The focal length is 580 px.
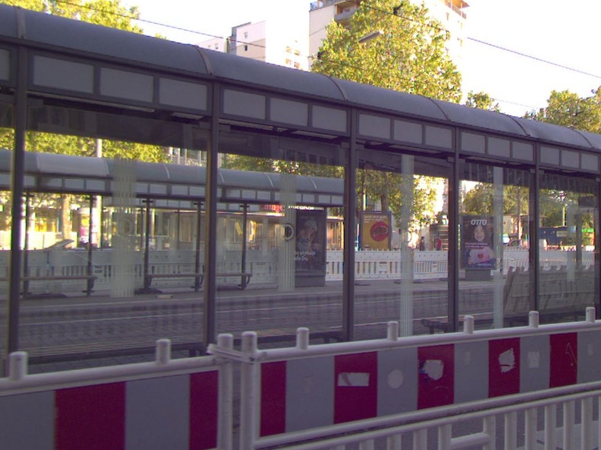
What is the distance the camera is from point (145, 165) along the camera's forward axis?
13.4 meters

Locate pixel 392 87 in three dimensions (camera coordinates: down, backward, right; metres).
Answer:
(-1.45, -6.28, 1.01)

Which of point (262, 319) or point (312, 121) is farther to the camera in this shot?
point (262, 319)

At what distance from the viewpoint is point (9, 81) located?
406 cm

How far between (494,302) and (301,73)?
3281mm

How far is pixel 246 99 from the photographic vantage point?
4917mm

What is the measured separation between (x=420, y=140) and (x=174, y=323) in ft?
19.4

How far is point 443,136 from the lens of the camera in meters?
6.10

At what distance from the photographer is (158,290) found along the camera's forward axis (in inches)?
550

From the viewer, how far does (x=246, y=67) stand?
17.0ft

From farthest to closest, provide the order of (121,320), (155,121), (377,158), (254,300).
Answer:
(254,300), (121,320), (377,158), (155,121)

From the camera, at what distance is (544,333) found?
8.06m

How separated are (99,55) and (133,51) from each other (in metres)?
0.35

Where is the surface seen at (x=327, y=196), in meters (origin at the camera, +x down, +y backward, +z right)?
(-0.73, -15.65, 0.74)

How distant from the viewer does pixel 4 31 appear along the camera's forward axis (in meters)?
4.05

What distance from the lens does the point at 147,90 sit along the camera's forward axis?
14.8ft

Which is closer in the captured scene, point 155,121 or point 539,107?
point 155,121

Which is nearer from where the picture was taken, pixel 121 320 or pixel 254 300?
pixel 121 320

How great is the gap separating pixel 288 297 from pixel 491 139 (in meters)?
8.37

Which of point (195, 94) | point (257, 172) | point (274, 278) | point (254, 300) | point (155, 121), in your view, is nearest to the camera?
point (195, 94)

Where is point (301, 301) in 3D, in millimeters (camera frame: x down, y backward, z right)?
(1710, -13684, 52)

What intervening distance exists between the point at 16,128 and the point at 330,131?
2.63 metres

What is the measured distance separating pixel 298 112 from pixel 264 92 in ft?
1.11
